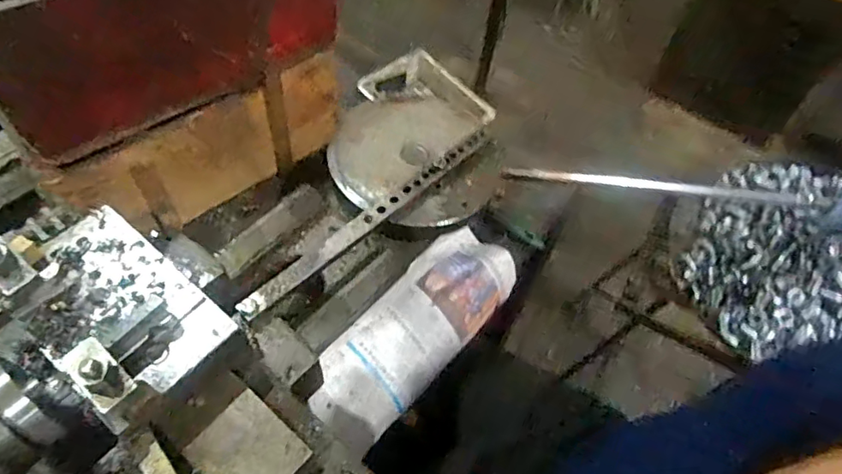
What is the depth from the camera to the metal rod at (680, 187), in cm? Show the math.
Opposite edges: (501, 173), (823, 205)
Physical size across the view: about 36.9 cm
Apparent size = sqrt((823 - 501)^2 + (205 - 173)^2) = 324 px
Focal length: about 550 px
Depth = focal length * physical size / apparent size = 550 * 36.9 / 324 = 62.6 cm
